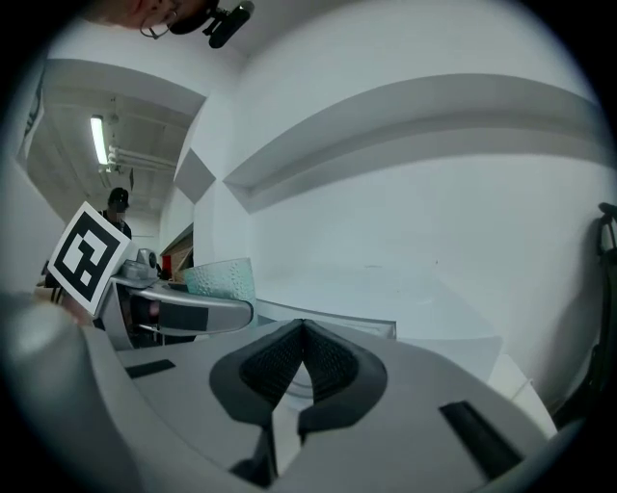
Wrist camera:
The distance of the surface at x=276, y=179 from the surface at x=305, y=277 is about 18.1in.
The distance of the surface at x=320, y=168 from the surface at x=227, y=321 is about 21.7in.
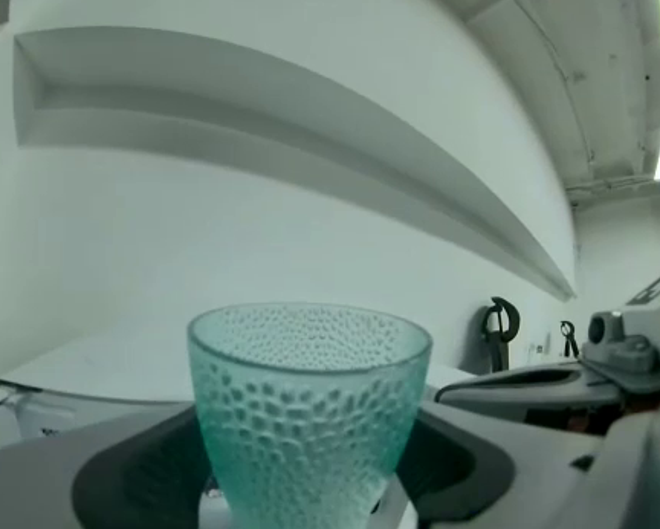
The distance of the long white shelf at x=275, y=129 from the surface at x=130, y=300 is about 18.2in.
The distance of the surface at x=139, y=120 from the surface at x=397, y=228 is about 26.5in.
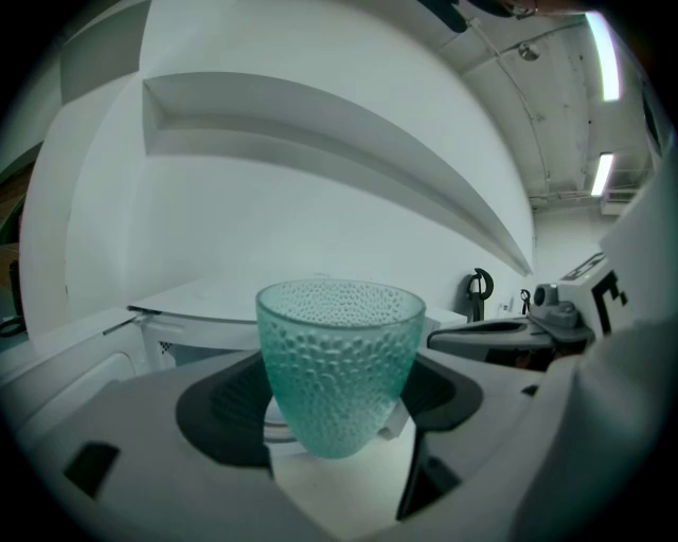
The distance of the ledge at x=349, y=139 from the cup at x=340, y=360 is about 23.6in.
The distance of the surface at x=359, y=178 from the surface at x=430, y=155 is about 10.3in.
